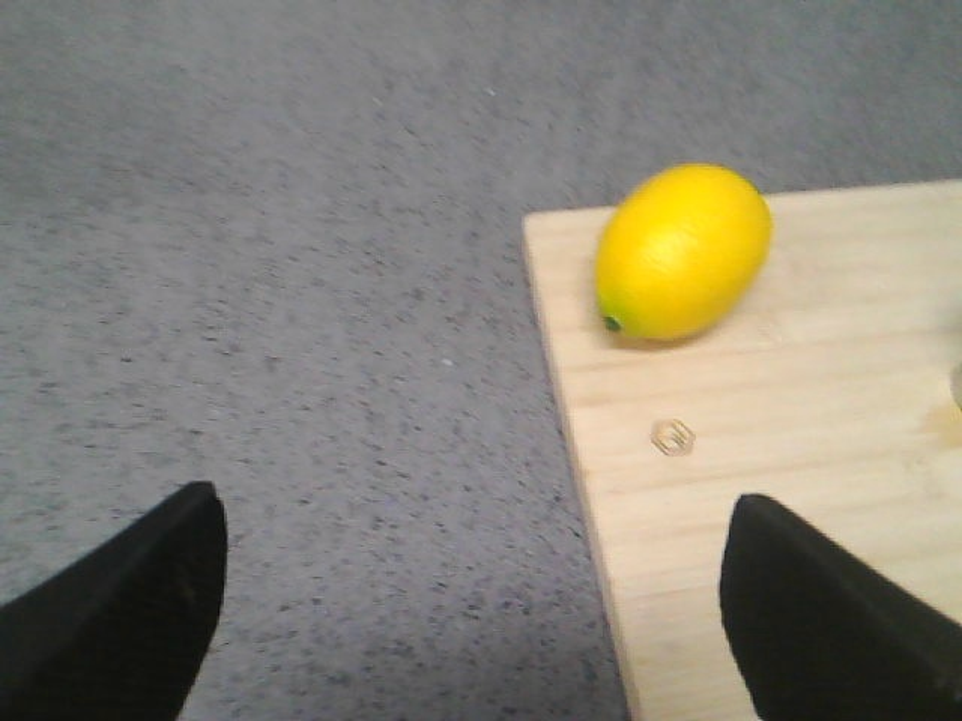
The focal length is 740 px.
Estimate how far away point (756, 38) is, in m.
0.524
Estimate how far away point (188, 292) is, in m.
0.365
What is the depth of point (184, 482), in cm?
30.5
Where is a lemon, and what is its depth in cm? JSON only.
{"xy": [683, 248], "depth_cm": 29.5}
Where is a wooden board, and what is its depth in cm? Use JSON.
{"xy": [813, 398], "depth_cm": 32.1}
